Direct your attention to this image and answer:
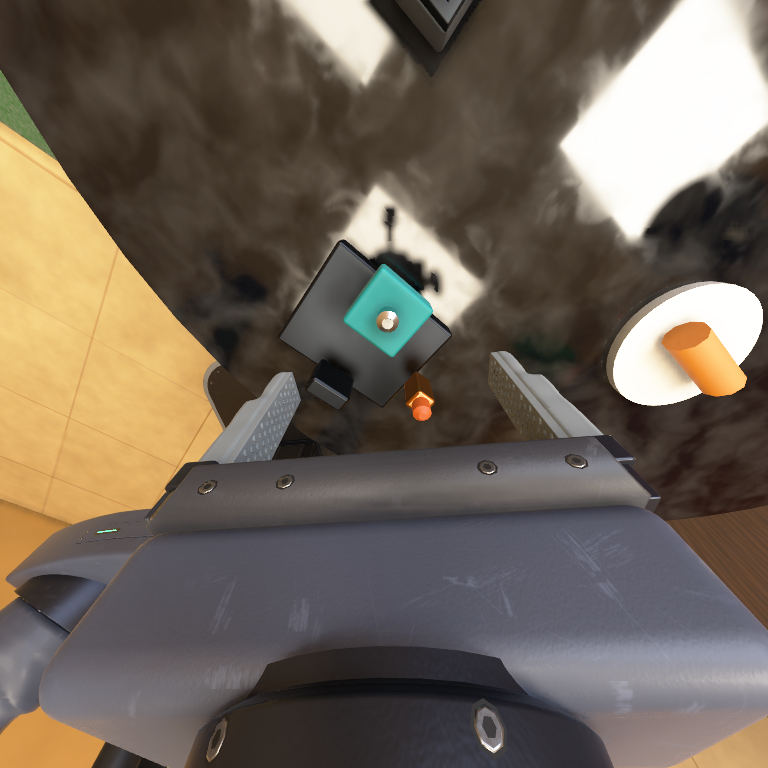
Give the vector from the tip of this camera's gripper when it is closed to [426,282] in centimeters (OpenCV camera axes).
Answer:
(3.3, -8.4, 8.0)

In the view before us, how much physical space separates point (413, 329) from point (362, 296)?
4.5cm

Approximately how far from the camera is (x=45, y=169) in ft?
2.772

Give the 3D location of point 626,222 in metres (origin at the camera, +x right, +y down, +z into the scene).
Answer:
(0.188, -0.125, 0.219)

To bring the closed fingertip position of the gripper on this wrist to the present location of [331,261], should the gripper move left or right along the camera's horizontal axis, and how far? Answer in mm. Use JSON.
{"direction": "left", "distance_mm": 44}

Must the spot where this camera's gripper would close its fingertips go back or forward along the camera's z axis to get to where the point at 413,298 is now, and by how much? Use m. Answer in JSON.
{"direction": "forward", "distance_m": 0.040}

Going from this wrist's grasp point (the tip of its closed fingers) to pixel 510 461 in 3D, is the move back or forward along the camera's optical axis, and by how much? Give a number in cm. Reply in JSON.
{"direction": "back", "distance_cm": 9.4}

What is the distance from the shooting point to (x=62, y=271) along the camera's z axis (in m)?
0.989

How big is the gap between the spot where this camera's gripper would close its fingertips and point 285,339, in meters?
0.129

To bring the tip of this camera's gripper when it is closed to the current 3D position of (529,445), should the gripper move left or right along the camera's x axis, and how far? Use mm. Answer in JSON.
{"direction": "right", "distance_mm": 34}

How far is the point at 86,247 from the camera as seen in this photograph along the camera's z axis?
94.9cm

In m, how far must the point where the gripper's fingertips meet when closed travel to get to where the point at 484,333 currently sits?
0.143

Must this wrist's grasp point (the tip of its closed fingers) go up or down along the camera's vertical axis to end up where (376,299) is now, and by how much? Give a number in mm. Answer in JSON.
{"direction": "up", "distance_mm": 57}

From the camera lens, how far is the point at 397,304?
0.206 meters

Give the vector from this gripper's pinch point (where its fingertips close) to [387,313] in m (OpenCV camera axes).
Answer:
(-0.001, -0.045, 0.032)

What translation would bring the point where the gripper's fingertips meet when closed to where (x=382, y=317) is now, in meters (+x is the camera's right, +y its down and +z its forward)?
(-0.005, -0.042, 0.032)

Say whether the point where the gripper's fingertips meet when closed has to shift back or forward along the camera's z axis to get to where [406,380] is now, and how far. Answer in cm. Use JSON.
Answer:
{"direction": "forward", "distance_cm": 10.3}

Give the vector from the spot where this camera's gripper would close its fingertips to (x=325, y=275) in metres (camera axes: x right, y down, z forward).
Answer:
(-0.050, -0.081, 0.058)

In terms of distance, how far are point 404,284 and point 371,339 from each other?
1.86 inches

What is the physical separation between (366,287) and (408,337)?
4.8 cm
